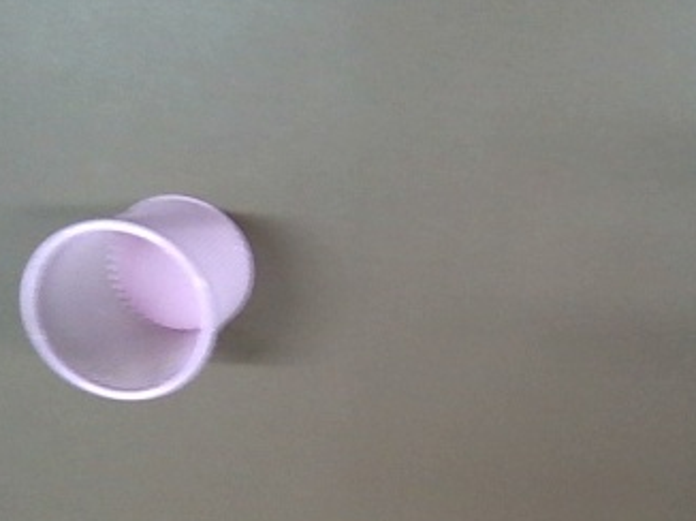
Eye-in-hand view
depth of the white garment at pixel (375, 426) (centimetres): Not in frame
pale pink cup in frame: 1
the spot at pixel (250, 327) z-depth (centimetres): 51.5
range to the spot at pixel (541, 332) (centimetres): 49.4
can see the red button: 0
